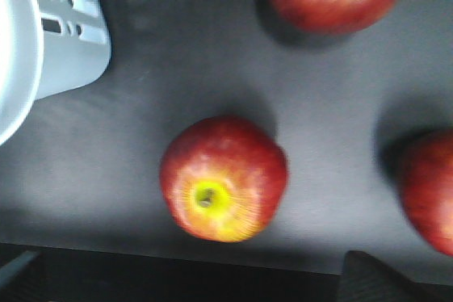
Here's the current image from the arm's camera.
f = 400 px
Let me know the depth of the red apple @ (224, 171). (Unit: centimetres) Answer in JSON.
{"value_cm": 20.8}
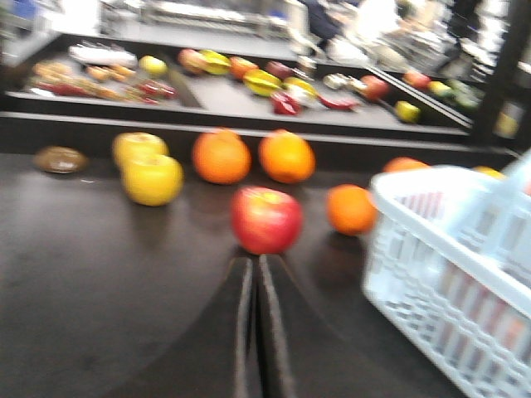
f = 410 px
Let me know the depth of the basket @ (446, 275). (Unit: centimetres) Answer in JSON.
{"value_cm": 39.2}
